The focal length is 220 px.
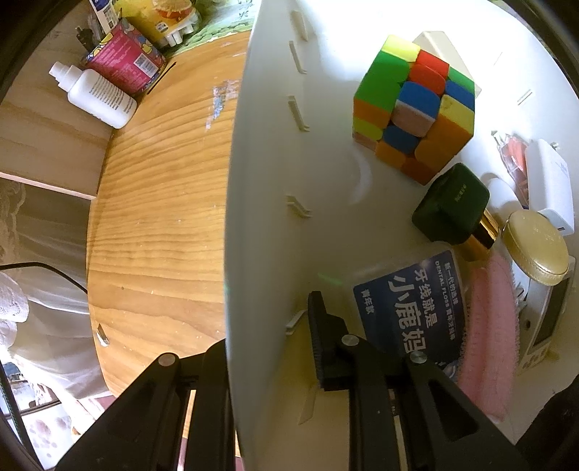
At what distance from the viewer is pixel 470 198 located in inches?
4.05

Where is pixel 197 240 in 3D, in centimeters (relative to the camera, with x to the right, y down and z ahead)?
(-9.5, -0.3, 21.2)

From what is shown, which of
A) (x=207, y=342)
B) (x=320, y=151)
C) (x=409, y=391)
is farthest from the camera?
(x=207, y=342)

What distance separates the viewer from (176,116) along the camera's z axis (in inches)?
9.32

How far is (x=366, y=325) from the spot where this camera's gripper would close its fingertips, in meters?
0.051

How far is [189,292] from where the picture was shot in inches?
8.24

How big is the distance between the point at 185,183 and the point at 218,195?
0.160ft

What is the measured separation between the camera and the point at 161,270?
21.9 cm

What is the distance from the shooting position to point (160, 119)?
9.57 inches

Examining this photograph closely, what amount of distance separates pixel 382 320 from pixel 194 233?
187 mm

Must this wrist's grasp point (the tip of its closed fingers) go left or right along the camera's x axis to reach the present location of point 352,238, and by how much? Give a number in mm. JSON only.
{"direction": "right", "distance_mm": 44}

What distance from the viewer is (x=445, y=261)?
121 millimetres

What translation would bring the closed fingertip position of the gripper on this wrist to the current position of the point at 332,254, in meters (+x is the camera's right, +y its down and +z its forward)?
(0.030, -0.027, 0.027)

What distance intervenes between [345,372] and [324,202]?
0.120 metres

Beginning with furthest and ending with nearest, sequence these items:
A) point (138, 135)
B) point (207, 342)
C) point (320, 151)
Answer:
point (138, 135)
point (207, 342)
point (320, 151)

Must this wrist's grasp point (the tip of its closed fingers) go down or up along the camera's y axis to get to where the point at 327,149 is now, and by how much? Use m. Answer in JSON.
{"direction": "up", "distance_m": 0.109}

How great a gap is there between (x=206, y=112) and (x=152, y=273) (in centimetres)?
20.4

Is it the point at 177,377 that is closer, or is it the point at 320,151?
the point at 177,377

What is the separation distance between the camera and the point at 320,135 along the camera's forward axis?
16.7cm

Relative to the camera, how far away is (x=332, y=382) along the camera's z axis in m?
0.068

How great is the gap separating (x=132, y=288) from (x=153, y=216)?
0.319ft

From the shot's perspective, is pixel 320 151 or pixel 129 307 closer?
pixel 320 151

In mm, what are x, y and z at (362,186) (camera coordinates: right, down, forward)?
(54, -42, 157)

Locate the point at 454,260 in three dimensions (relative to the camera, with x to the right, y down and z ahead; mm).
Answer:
(110, 12, 120)

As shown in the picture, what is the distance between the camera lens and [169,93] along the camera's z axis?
9.75 inches

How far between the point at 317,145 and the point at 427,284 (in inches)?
5.18

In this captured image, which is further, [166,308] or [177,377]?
[166,308]
